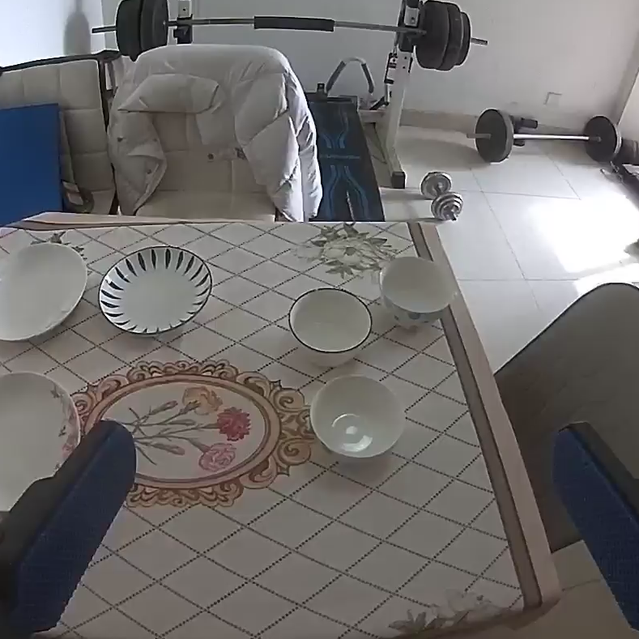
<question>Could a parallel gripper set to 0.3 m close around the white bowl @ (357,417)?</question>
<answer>yes</answer>
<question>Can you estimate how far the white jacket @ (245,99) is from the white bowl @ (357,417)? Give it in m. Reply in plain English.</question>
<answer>Between the white bowl @ (357,417) and the white jacket @ (245,99), the distance is 0.93 m.</answer>
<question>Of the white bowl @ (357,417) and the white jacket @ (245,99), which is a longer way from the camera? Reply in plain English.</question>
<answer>In terms of distance to the camera, between the white bowl @ (357,417) and the white jacket @ (245,99) the larger belongs to the white jacket.</answer>
